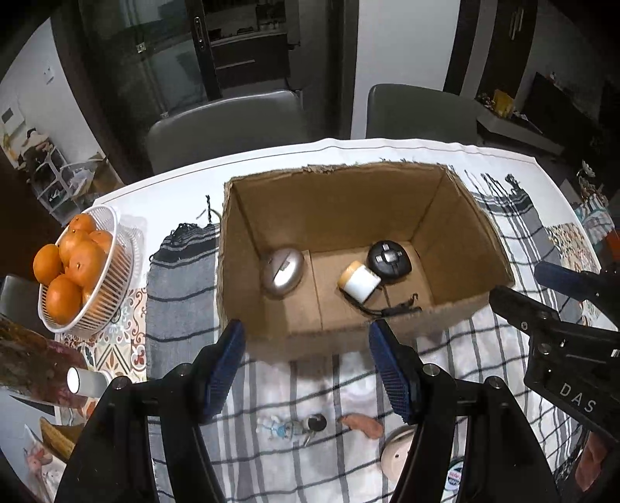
What's the distance between the point at x=304, y=313 and the point at x=277, y=454? Use cm. No need to be exact. Answer in a sentence. It comes to 18 centimetres.
Relative to the camera, is the point at x=195, y=406 nearer than the point at x=482, y=255? (yes/no) yes
How far is the point at x=313, y=100 to the small figure keychain seen at x=290, y=428? Use cm. No need to be exact. Tell me briefly. If it isn't there, say skip. 163 centimetres or so.
The silver oval case seen at x=281, y=272 and the point at x=130, y=291: distance? Use cm. No need to be exact. Answer in a sentence. If it isn't there, say skip. They're about 27 centimetres apart.
